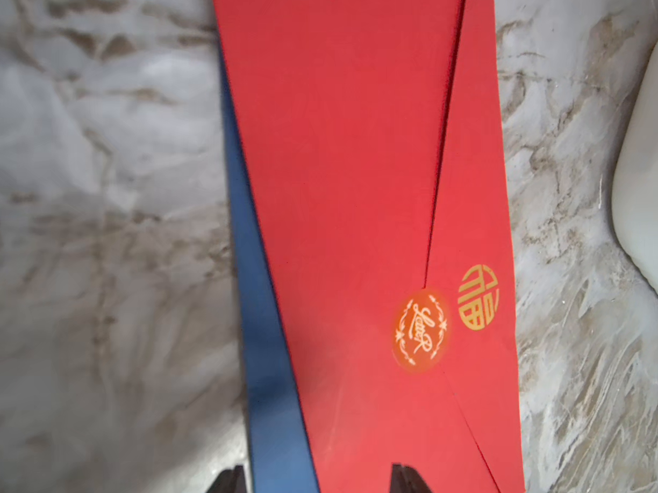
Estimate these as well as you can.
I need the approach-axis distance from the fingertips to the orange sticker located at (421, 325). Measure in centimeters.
5.8

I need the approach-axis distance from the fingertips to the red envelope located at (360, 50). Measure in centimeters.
7.5

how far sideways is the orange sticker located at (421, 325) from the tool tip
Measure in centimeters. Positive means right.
4.0

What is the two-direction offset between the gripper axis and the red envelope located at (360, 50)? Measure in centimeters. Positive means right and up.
(1.3, 9.7)

